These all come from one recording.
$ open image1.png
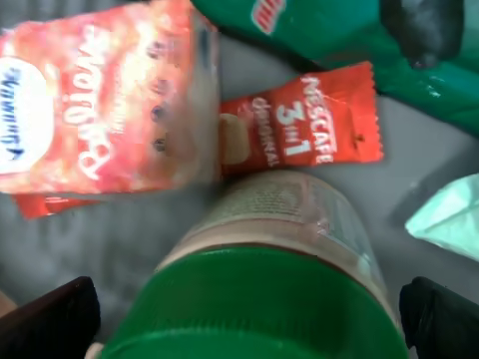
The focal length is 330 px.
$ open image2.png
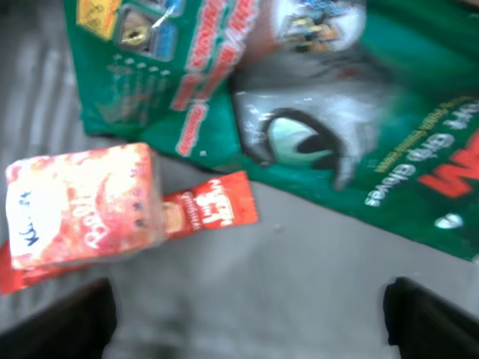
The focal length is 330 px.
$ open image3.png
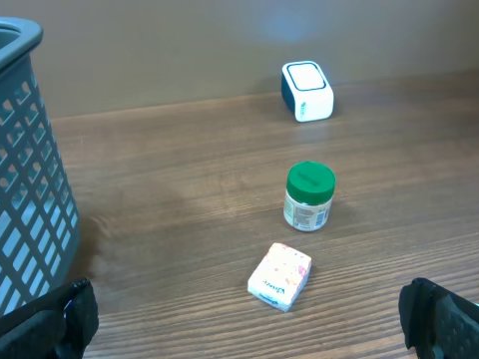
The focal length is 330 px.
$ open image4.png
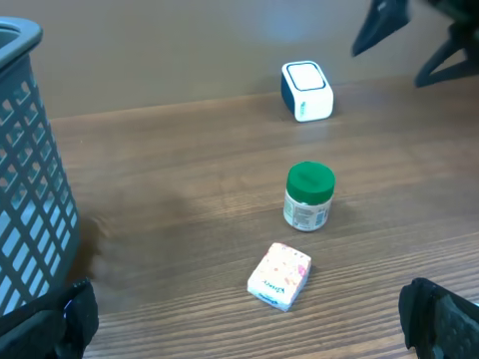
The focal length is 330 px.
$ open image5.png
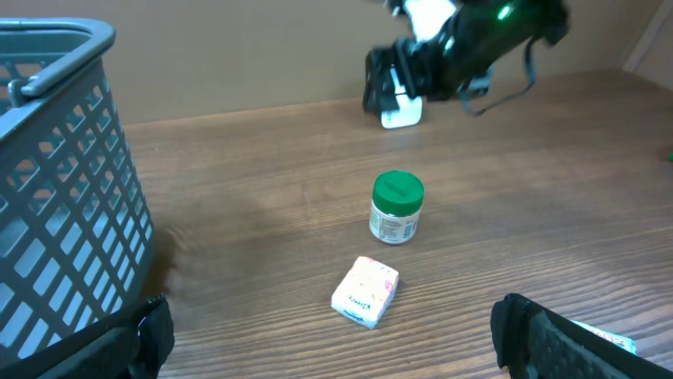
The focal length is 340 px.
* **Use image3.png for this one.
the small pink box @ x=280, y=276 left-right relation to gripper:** right
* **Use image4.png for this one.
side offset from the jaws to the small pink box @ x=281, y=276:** 3.4 cm to the right
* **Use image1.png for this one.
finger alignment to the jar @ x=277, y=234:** 0.6 cm to the right / 3.2 cm up
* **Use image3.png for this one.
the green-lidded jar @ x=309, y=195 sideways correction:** 7.4 cm to the right
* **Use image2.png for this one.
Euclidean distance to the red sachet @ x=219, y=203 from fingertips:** 10.2 cm
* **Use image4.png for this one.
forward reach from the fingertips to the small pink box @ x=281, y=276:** 23.5 cm
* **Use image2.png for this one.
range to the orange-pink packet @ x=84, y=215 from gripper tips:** 10.7 cm
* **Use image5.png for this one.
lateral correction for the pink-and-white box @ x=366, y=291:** right
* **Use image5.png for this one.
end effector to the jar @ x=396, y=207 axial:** 30.8 cm
